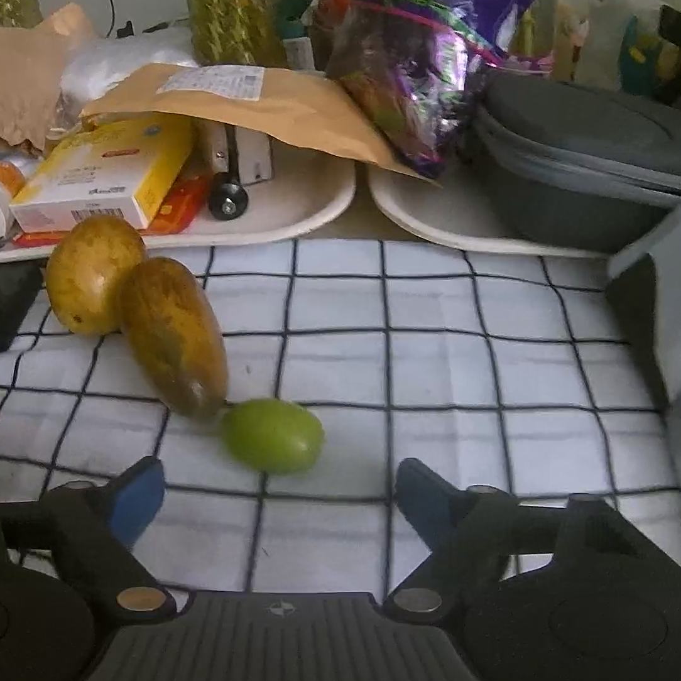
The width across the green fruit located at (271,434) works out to 3 centimetres.
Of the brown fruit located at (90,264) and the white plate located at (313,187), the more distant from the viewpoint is the white plate.
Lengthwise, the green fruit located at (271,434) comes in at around 4 centimetres.
